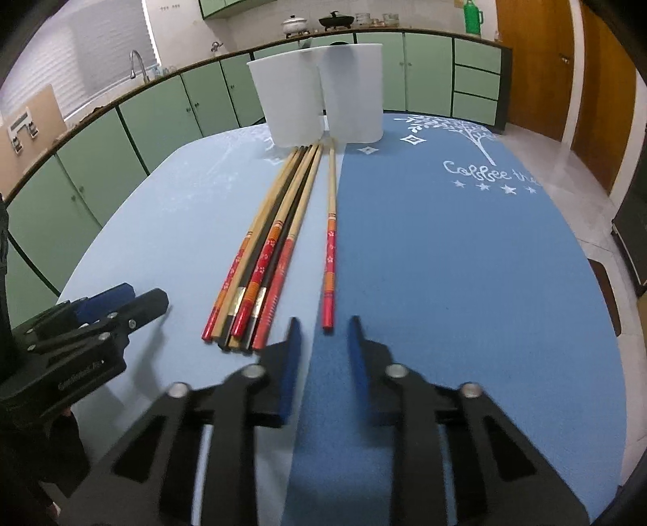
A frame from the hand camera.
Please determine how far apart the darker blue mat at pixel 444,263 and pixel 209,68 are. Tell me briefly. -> About 200.2 cm, straight-line.
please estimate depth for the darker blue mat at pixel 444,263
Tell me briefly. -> Looks like 14.4 cm.
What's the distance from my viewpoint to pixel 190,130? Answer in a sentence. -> It's 129.2 cm away.
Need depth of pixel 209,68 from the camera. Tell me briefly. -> Close to 122.6 cm.
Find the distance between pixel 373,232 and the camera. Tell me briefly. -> Depth: 17.0 cm.
